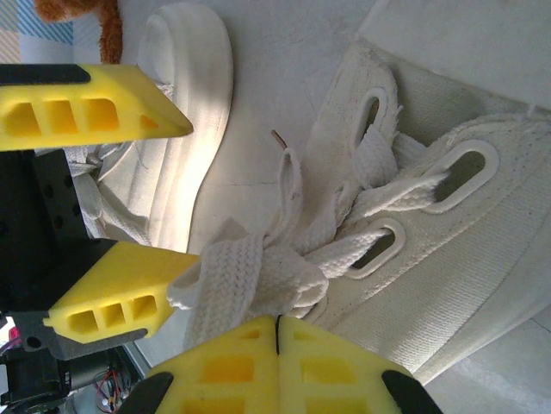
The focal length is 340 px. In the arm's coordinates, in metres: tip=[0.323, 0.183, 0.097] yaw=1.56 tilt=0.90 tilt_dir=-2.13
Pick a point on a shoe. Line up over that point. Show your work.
Shoe: at (408, 247)
Spot straight below the gripper: (343, 310)
Offset right in the image ≈ 0.021 m
Offset up in the image ≈ 0.022 m
Image right, in the arm's axes = (cos(yaw), sin(yaw)) = (cos(1.56), sin(1.56)) = (0.011, 1.000)
Image up, in the arm's axes = (-sin(yaw), cos(yaw)) = (-1.000, 0.011)
Move = offset right · image right + offset up · image up = 0.021 · (0.011, 1.000) + 0.022 · (-1.000, 0.011) = (-0.022, 0.021) m
New position = tip + move = (0.323, 0.183) + (-0.022, 0.021) = (0.301, 0.204) m
Length of the move = √((-0.022)² + 0.021²) = 0.030 m
Already lined up (within 0.02 m)? 0.030 ≥ 0.02, so no
